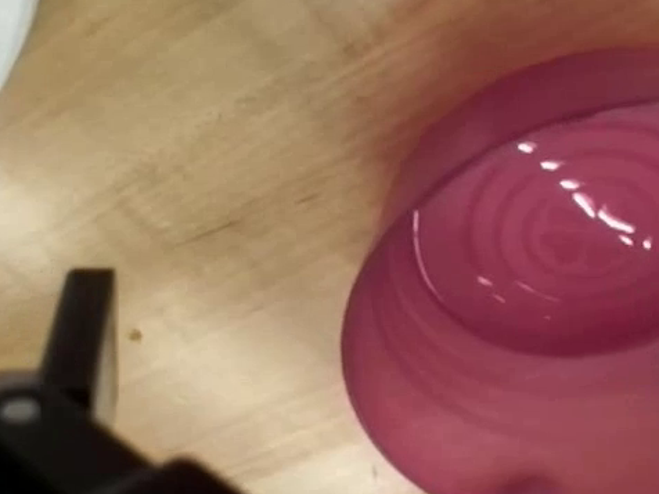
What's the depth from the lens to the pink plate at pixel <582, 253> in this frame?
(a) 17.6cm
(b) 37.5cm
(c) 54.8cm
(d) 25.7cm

d

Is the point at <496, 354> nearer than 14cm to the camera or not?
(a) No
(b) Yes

a

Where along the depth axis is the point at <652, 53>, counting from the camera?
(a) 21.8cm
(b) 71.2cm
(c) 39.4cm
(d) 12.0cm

a

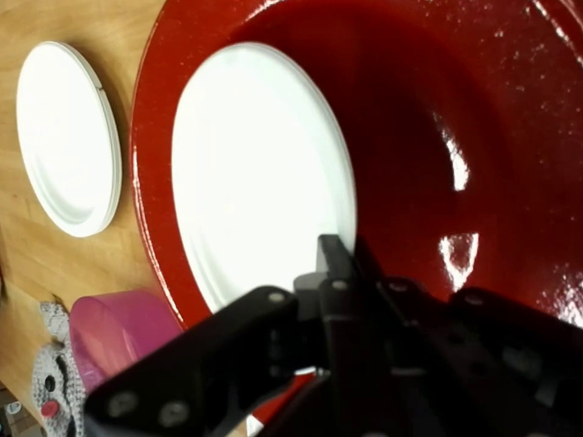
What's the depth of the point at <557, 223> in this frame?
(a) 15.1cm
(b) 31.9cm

a

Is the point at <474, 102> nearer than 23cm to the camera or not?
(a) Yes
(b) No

a

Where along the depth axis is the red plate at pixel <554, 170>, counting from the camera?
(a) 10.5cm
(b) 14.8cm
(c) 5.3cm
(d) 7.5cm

b

